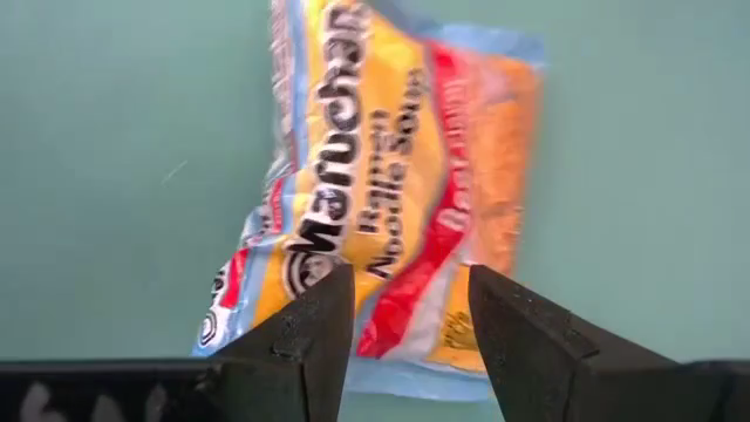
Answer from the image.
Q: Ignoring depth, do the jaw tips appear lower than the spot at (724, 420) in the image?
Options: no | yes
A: no
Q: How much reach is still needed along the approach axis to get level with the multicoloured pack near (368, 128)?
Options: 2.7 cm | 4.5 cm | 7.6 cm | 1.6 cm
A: 1.6 cm
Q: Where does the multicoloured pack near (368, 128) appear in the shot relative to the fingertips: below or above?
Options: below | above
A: above
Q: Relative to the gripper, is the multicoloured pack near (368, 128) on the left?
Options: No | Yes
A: Yes
